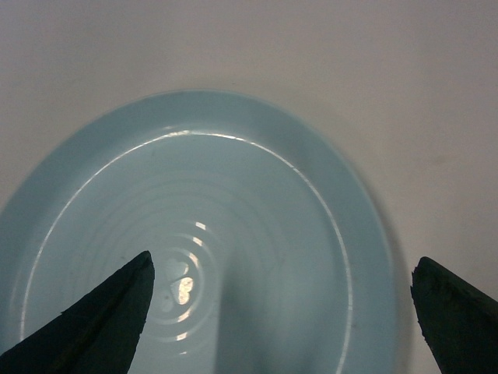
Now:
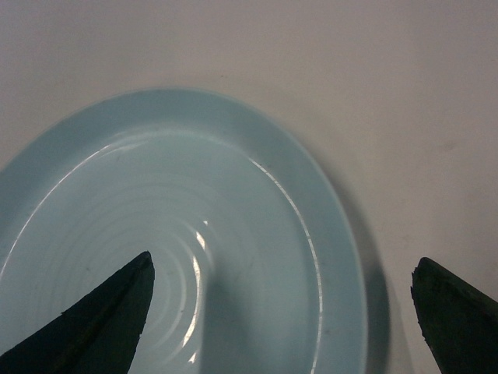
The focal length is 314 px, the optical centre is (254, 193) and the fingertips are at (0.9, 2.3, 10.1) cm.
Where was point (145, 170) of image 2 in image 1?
[174, 168]
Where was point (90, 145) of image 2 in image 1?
[120, 144]
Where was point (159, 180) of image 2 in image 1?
[187, 178]
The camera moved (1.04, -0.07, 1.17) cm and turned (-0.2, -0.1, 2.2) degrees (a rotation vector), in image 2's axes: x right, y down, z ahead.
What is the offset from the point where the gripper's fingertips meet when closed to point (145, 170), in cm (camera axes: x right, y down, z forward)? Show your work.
Match in image 1: (174, 168)
Lens distortion: small
Corrected for the turn = (174, 168) rotated by (0.2, 0.1, -2.2) degrees = (174, 170)
Disparity in x = 174 - 145 = 29 px
Pixels from centre = 174 - 254 = -80 px
Depth = (focal length · move right - pixels from centre · move ahead) / disparity = (314 · 1.04 - (-80) · 1.17) / 29 = (326.56 - (-93.6)) / 29 = 420.16 / 29 = 14.5 cm
Right of the camera = (x - centre x) · depth / focal length = (145 - 254) · 14.5 / 314 = -5.0 cm
Down from the camera = (y - centre y) · depth / focal length = (170 - 193) · 14.5 / 314 = -1.1 cm
Offset = (right, down, depth) - fingertips = (-5.0, -1.1, 14.5) - (0.9, 2.3, 10.1) = (-5.9, -3.4, 4.4) cm
Would closing now pinch that exact spot? no
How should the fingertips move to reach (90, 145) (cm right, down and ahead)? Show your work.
Match in image 1: (120, 144)
Lens distortion: small
Corrected for the turn = (120, 144) rotated by (0.2, 0.1, -2.2) degrees = (119, 148)
Disparity in x = 119 - 90 = 29 px
Pixels from centre = 119 - 254 = -135 px
Depth = (focal length · move right - pixels from centre · move ahead) / disparity = (314 · 1.04 - (-135) · 1.17) / 29 = (326.56 - (-157.95)) / 29 = 484.51 / 29 = 16.7 cm
Right of the camera = (x - centre x) · depth / focal length = (90 - 254) · 16.7 / 314 = -8.7 cm
Down from the camera = (y - centre y) · depth / focal length = (145 - 193) · 16.7 / 314 = -2.6 cm
Offset = (right, down, depth) - fingertips = (-8.7, -2.6, 16.7) - (0.9, 2.3, 10.1) = (-9.6, -4.9, 6.6) cm
Would closing now pinch that exact spot? no
